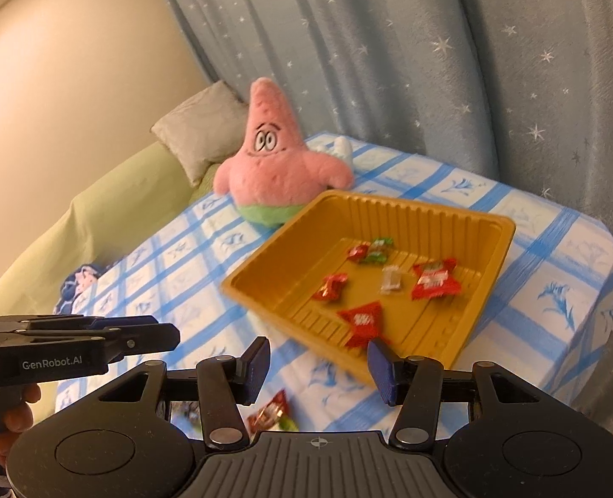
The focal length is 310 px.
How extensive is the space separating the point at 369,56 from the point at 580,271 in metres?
0.605

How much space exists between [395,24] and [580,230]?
16.13 inches

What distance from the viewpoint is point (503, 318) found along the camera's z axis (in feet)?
0.880

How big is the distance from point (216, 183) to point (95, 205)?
3.824ft

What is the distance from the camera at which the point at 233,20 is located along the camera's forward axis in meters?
0.899

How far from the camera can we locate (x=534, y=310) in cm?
25.7

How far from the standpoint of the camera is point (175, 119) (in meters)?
1.340

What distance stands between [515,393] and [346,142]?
0.573 m

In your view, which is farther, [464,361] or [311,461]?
[464,361]

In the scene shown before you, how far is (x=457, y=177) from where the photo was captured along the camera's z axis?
0.484 m

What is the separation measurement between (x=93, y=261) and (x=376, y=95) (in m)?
1.468

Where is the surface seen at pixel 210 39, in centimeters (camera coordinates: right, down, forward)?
(-46.0, -99.8, 122.3)

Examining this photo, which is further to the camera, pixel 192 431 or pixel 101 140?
pixel 101 140

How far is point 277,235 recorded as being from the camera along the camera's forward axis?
1.354ft

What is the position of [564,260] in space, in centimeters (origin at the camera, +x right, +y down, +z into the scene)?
(30.0, 0.8, 28.1)

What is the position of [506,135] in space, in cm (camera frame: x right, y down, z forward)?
(34.5, -20.5, 44.9)

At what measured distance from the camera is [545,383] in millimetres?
203

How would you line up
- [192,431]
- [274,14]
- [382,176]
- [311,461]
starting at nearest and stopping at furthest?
[311,461] < [192,431] < [382,176] < [274,14]

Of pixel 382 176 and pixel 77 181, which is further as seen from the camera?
pixel 77 181

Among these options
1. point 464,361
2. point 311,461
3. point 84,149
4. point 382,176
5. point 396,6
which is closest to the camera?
point 311,461

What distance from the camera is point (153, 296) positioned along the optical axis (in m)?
0.556

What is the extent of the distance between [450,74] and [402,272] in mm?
308

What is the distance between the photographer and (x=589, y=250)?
271 millimetres
